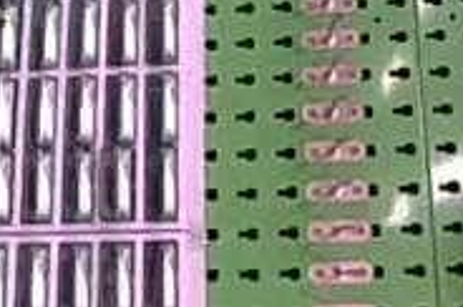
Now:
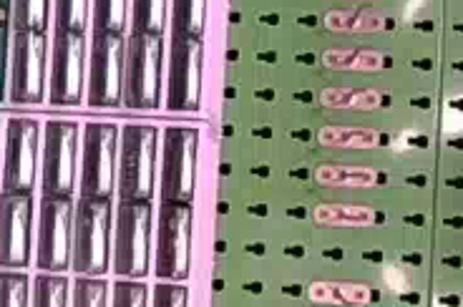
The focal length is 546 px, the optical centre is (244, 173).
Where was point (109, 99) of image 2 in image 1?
[82, 215]
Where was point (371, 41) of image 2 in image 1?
[351, 131]
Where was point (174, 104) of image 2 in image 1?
[152, 215]
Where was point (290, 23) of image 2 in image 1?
[267, 119]
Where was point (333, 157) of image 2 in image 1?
[325, 253]
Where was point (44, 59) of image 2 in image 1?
[12, 178]
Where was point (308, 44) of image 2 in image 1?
[287, 138]
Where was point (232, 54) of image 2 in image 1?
[211, 155]
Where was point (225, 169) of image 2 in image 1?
[212, 276]
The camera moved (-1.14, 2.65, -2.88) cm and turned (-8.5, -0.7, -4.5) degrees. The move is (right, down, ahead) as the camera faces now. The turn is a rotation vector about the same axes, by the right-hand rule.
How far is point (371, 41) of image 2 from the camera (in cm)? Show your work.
Same point in image 1: (351, 131)
Lens distortion: small
Corrected for the turn = (351, 131) rotated by (8.5, 0.7, 4.5) degrees = (367, 57)
Parallax in y = 57 − 41 = 16 px
Pixels from centre = 57 − 173 = -116 px
Depth = (focal length × move down − pixels from centre × move ahead) ÷ parallax = (546 × 2.65 − (-116) × (-2.88)) ÷ 16 = (1446.9 − 334.08) ÷ 16 = 1112.82 ÷ 16 = 69.6 cm
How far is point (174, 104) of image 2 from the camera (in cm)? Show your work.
Same point in image 1: (152, 215)
Lens distortion: small
Corrected for the turn = (152, 215) rotated by (8.5, 0.7, 4.5) degrees = (159, 127)
Parallax in y = 127 − 104 = 23 px
Pixels from centre = 127 − 173 = -46 px
Depth = (focal length × move down − pixels from centre × move ahead) ÷ parallax = (546 × 2.65 − (-46) × (-2.88)) ÷ 23 = (1446.9 − 132.48) ÷ 23 = 1314.42 ÷ 23 = 57.1 cm
